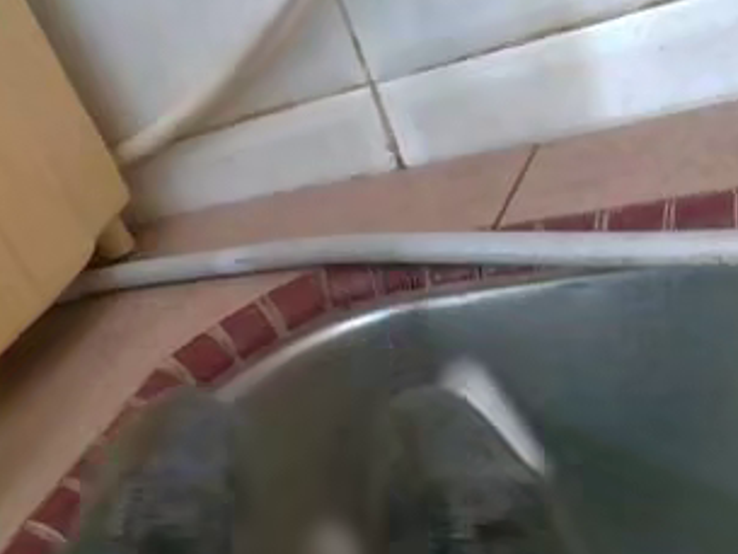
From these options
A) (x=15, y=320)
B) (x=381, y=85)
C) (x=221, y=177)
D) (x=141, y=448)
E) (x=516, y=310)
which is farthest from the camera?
(x=221, y=177)

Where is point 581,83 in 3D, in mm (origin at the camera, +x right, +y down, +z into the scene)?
(70, -65, 350)

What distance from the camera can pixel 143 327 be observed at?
1.140ft

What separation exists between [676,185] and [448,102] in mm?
97

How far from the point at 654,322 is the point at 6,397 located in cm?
21.7

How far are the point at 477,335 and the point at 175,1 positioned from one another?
0.598ft

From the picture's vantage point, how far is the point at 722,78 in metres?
0.334

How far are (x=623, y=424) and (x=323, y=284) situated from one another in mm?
106

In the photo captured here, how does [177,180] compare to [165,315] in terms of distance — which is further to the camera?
[177,180]

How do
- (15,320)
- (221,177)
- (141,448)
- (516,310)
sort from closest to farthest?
(141,448)
(516,310)
(15,320)
(221,177)

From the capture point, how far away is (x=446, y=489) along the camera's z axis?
77 mm

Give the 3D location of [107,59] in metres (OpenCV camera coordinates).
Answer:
(-0.111, -0.092, 0.407)

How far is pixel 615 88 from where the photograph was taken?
0.347 metres

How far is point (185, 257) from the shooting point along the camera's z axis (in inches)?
14.38

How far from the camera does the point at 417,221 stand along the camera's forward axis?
1.138 feet

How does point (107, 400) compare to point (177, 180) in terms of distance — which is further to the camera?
point (177, 180)

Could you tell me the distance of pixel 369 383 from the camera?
1.049ft

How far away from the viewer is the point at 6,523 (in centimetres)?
26.7

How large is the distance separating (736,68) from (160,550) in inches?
12.00

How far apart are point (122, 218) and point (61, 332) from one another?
90 millimetres

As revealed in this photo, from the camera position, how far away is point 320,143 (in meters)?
0.396

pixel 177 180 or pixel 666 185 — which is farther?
pixel 177 180

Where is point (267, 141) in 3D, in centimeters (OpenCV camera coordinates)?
(-4.3, -5.5, 40.3)
